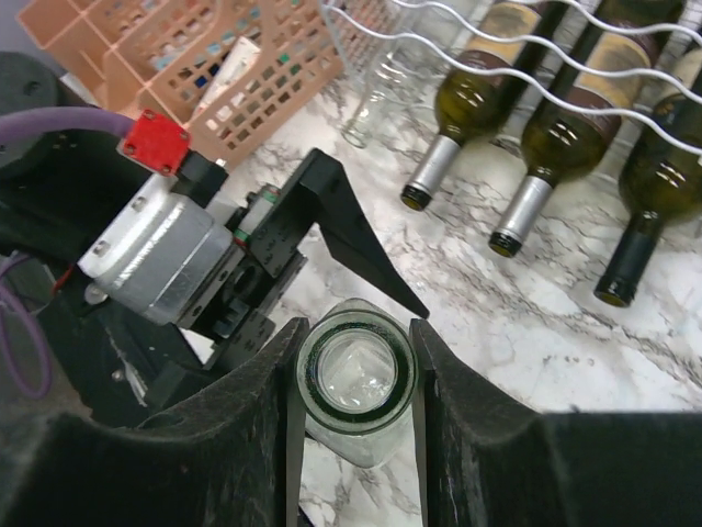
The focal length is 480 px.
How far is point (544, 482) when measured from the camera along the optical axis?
0.040 metres

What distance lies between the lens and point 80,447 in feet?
0.135

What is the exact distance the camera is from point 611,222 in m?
0.424

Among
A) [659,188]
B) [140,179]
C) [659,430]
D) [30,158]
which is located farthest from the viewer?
[659,188]

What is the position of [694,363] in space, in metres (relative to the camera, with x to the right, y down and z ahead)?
(0.283, 0.083, 0.370)

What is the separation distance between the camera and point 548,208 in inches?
17.44

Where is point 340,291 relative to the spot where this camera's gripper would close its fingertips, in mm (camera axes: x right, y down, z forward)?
(-14, 8, 326)

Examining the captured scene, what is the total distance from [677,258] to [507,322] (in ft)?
0.519

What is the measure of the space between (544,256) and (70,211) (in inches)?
14.59

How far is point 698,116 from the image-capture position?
351 mm

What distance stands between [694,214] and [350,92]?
368 millimetres

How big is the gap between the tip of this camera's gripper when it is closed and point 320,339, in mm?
37

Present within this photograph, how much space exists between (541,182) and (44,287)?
1.838 feet

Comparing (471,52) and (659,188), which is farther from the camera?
(471,52)

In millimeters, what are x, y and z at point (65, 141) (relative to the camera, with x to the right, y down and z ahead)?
(-116, -50, 199)

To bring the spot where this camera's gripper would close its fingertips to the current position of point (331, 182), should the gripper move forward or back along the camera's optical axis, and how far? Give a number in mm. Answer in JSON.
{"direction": "forward", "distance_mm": 81}

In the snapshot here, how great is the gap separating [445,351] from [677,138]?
1.165ft

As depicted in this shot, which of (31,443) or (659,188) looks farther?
(659,188)

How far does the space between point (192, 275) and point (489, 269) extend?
0.324 meters

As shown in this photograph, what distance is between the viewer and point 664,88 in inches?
15.18

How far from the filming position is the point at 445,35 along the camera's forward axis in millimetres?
534

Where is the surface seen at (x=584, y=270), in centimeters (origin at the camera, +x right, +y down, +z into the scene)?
(21.1, 0.6, 41.7)

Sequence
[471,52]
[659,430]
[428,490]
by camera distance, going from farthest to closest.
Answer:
[471,52] → [428,490] → [659,430]

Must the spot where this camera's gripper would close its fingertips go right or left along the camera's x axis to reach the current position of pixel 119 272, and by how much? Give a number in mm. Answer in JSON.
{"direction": "left", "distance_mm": 81}

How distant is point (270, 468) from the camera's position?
9.2 cm

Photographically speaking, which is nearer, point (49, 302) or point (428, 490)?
point (428, 490)

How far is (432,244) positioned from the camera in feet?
1.523
